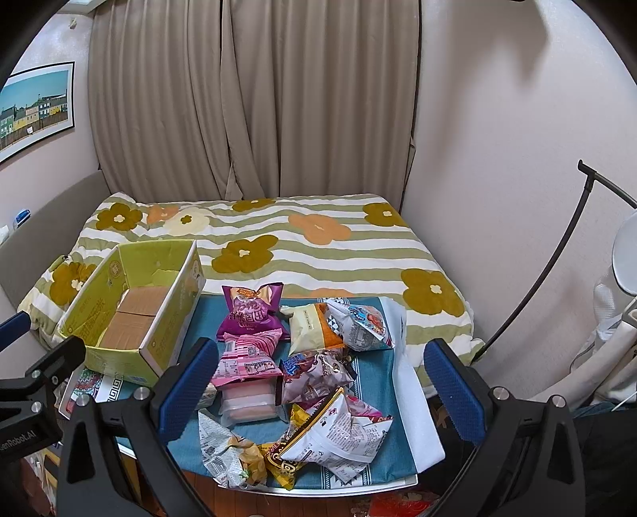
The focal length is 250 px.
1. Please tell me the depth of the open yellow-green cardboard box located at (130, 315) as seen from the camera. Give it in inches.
~19.1 inches.
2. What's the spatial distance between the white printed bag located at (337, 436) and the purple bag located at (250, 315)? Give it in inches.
~11.2 inches.
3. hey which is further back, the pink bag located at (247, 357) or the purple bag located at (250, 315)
The purple bag.
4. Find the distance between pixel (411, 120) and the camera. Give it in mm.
~1336 millimeters.
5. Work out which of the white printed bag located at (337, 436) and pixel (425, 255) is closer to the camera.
The white printed bag located at (337, 436).
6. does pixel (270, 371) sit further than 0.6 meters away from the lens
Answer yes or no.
No.
